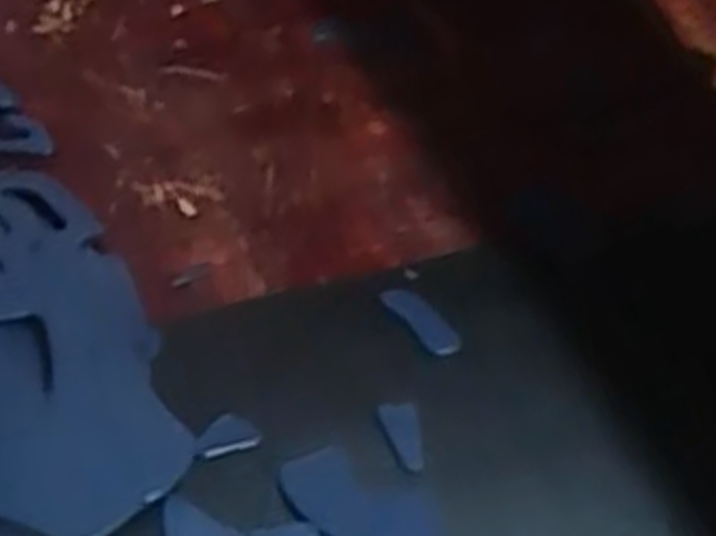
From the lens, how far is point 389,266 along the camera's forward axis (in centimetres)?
50.8

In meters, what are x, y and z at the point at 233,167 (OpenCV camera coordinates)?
(-0.050, -0.040, 0.536)

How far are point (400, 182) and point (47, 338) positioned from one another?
0.549ft

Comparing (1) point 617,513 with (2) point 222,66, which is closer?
(1) point 617,513

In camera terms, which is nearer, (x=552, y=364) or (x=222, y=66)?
(x=552, y=364)

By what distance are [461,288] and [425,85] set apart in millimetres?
109

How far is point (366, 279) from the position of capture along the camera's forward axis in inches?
19.65

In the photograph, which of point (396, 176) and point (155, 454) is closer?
point (155, 454)

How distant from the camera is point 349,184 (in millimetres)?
538

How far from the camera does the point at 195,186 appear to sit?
52.2 cm

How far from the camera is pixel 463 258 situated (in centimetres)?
52.1

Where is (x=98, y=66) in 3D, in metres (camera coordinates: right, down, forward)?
(-0.111, -0.086, 0.563)

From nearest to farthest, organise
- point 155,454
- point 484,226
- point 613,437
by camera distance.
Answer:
point 155,454, point 613,437, point 484,226

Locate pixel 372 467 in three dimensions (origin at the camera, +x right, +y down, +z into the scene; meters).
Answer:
(0.004, 0.065, 0.443)

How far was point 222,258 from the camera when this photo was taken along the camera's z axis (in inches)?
19.86

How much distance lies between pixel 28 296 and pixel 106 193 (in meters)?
0.073

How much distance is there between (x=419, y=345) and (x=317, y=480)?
7.1 centimetres

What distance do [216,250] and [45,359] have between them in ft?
0.304

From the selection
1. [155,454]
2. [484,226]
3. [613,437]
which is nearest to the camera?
[155,454]

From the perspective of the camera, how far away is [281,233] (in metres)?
0.517

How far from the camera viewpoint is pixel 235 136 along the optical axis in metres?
0.555

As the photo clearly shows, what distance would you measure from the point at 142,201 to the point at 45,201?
4.1 centimetres

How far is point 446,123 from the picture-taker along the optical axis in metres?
0.565
